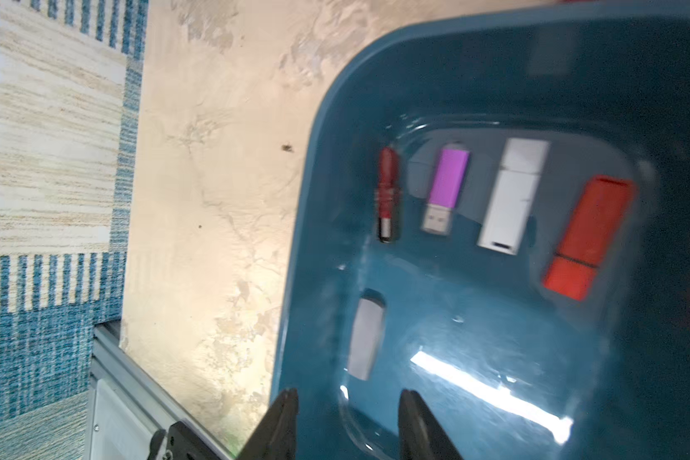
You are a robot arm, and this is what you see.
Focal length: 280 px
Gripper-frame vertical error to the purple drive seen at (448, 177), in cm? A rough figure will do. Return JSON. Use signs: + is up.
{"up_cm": 5}
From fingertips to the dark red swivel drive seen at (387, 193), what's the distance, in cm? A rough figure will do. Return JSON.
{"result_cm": 12}
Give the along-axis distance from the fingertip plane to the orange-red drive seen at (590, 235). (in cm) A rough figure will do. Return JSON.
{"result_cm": 7}
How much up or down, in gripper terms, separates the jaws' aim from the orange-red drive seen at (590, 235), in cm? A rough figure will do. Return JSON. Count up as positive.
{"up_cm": 3}
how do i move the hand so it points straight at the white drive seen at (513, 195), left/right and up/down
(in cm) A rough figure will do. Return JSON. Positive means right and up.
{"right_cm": 9, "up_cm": 4}
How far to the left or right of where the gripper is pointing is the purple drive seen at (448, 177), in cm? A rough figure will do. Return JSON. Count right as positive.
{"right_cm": 6}
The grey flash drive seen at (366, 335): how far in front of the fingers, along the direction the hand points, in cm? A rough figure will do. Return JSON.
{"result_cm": 9}
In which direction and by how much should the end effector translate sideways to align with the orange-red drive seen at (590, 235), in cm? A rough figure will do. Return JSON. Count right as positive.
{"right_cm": 12}
